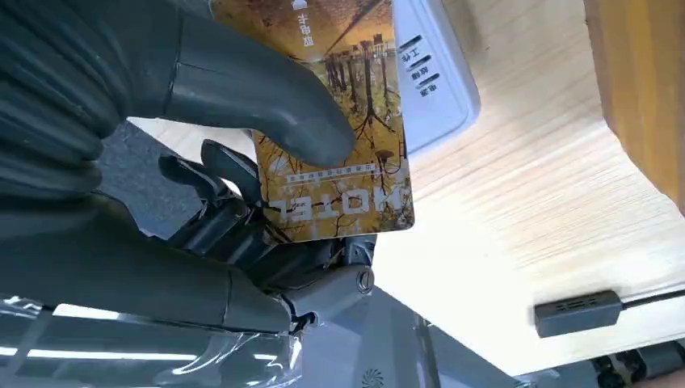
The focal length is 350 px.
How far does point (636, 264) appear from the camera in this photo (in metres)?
0.33

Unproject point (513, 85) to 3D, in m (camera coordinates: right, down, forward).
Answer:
(0.092, -0.060, 0.187)

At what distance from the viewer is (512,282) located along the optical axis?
33.9 cm

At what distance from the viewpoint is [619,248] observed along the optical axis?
305mm

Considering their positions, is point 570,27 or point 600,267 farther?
point 600,267

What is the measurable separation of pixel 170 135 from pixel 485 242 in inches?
9.65

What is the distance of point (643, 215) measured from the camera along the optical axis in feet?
0.90

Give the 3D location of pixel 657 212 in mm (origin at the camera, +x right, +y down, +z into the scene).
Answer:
(246, 12, 270)

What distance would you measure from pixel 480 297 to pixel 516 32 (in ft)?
0.88

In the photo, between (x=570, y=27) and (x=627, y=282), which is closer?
(x=570, y=27)

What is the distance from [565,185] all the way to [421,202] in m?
0.10

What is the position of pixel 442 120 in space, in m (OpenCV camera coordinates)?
(0.049, -0.038, 0.173)

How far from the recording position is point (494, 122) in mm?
204

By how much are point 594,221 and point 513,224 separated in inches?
2.64

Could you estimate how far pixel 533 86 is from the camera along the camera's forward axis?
0.614 ft

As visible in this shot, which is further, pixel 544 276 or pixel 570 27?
pixel 544 276

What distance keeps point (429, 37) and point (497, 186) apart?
12.8cm

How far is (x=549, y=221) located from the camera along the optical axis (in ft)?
0.90

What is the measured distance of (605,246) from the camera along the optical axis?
0.30m

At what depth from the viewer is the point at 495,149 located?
0.716 ft

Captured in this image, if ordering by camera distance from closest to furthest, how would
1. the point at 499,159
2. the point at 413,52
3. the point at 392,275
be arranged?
the point at 413,52, the point at 499,159, the point at 392,275

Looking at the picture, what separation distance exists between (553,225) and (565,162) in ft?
0.23

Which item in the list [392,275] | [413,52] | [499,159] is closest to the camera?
[413,52]
